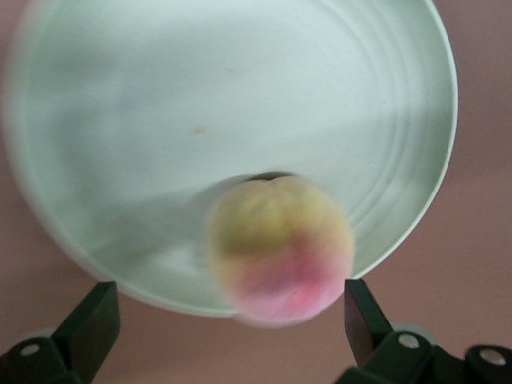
i need the depth for the pale green plate
196 millimeters
Tell me the width of the peach in the real world.
78 millimeters
distance camera the peach
184 millimeters
